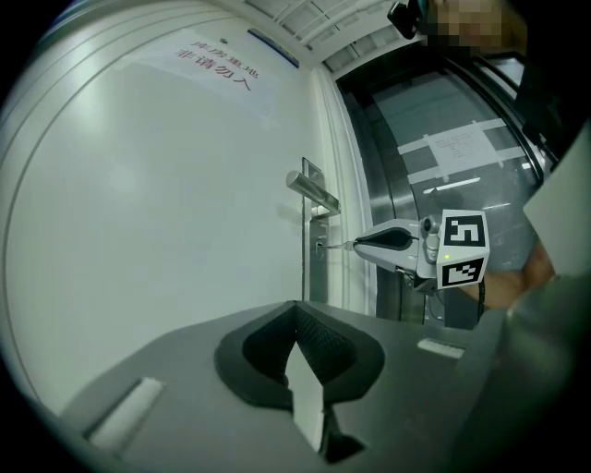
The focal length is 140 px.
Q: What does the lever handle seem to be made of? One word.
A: Metal
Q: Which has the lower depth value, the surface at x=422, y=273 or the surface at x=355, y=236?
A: surface at x=422, y=273
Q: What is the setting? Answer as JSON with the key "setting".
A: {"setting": "indoors, at a closed door"}
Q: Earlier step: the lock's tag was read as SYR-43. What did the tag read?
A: The tag read SYR-43.
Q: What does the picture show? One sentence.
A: A gripper with black-and-white square markers holds a thin item at the lock of a white door, seen over the jaws of another gripper.
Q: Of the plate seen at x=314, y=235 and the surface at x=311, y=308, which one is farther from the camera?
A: plate seen at x=314, y=235
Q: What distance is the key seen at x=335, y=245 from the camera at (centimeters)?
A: 29.7
